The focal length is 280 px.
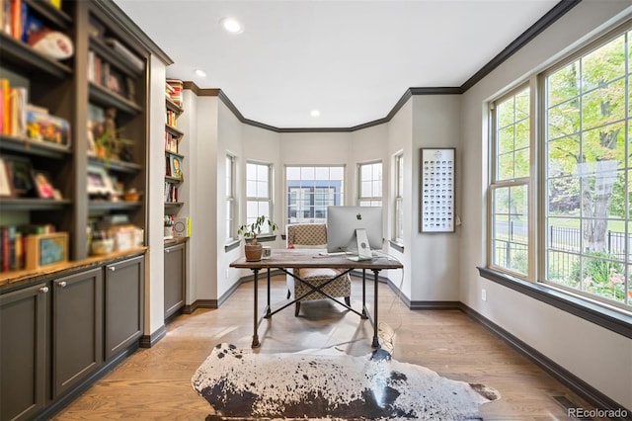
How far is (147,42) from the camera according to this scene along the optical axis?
1.72 ft

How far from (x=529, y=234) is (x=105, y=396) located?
3.32 meters

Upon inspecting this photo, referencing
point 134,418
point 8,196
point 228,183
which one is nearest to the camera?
point 8,196

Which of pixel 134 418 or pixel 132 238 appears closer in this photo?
pixel 132 238

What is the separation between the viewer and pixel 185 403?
69.2 inches

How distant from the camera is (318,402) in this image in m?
1.76

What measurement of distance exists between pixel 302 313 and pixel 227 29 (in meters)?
2.82

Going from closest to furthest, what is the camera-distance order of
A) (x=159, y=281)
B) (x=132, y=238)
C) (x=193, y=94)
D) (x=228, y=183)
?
(x=132, y=238), (x=159, y=281), (x=193, y=94), (x=228, y=183)

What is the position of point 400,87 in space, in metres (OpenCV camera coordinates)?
(0.98, -1.43, 3.28)

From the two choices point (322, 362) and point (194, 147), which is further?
point (194, 147)

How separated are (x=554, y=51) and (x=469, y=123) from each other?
1.12 meters

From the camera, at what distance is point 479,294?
2.94 meters

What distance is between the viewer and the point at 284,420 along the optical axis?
63.5 inches

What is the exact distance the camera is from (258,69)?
2850 mm

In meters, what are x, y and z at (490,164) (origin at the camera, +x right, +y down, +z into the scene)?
(1.80, -0.47, 2.90)

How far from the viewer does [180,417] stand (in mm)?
1646

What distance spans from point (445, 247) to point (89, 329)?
337 cm

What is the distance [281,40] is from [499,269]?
289 centimetres

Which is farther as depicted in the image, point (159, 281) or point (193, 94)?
point (193, 94)

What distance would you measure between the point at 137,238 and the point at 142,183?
0.09m

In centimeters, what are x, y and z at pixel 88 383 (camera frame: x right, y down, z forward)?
(-152, 115, 187)

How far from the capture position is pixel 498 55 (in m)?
2.58

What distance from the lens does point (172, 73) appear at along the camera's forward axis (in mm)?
2924
